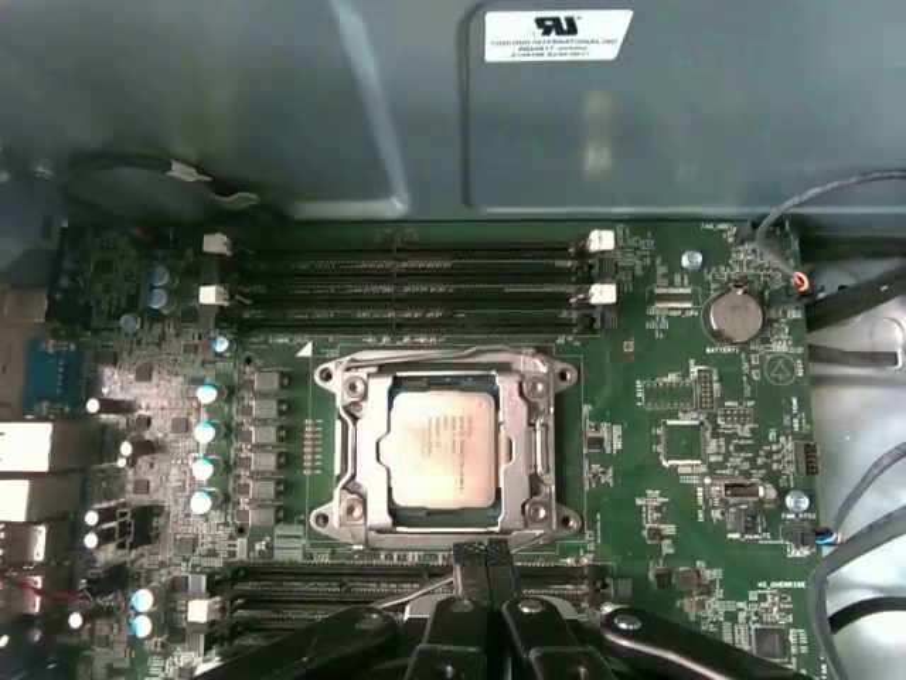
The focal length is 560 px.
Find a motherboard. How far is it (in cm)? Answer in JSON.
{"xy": [319, 404], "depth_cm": 22.2}
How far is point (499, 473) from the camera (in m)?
0.21
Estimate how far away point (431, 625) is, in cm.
10.0
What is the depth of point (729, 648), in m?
0.10
